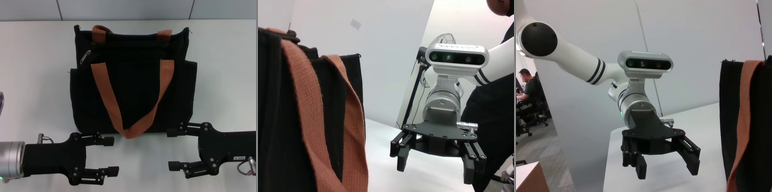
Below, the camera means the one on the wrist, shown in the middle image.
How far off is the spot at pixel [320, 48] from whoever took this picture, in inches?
Somewhere near 31.2 in.
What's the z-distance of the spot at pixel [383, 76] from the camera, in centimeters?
I'd estimate 79.6 cm.
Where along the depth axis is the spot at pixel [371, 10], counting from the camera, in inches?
Approximately 30.1 in.
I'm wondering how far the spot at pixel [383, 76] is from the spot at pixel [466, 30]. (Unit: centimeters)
122.5 cm
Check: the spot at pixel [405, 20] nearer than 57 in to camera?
yes
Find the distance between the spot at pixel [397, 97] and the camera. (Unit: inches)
Depth: 31.7 in.
